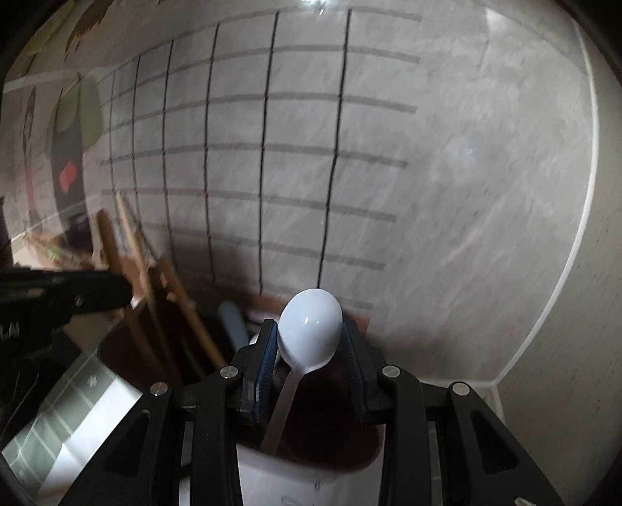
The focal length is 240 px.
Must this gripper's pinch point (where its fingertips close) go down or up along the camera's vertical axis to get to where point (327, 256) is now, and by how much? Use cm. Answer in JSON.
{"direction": "up", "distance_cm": 4.1}

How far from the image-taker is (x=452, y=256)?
0.119m

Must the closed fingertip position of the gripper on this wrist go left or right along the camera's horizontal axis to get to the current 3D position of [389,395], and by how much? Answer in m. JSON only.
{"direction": "right", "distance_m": 0.026}

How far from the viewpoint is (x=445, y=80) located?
7.8cm

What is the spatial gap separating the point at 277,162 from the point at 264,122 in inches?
0.95

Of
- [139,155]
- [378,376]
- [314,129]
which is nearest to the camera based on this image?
[378,376]

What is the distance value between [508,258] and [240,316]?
0.572 feet

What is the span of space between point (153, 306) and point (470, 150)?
0.757ft

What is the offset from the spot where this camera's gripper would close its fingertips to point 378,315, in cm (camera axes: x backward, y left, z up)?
(-1.9, -4.3, 0.3)

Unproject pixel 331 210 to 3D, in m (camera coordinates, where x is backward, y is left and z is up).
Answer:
(-0.125, -0.011, 0.028)

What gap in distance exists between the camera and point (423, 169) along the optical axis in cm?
10.3

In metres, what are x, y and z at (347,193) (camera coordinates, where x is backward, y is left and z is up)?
(-0.119, -0.019, 0.036)

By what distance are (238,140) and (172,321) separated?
0.469 ft

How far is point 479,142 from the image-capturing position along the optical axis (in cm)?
8.7

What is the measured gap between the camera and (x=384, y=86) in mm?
89

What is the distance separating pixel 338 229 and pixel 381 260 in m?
0.030

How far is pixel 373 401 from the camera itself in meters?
0.069

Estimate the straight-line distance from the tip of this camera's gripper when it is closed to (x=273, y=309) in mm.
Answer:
44

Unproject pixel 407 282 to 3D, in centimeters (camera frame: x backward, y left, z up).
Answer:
(-13.3, -5.7, -1.1)

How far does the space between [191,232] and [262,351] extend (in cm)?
10.7

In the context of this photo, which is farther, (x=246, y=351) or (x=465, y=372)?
(x=465, y=372)

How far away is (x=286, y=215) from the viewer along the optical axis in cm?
13.3

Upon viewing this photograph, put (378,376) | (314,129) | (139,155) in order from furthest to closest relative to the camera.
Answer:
1. (139,155)
2. (314,129)
3. (378,376)

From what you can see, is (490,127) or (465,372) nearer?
(490,127)

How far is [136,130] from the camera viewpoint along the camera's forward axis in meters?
0.126

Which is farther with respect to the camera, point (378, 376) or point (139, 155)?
point (139, 155)

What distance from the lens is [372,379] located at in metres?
0.076
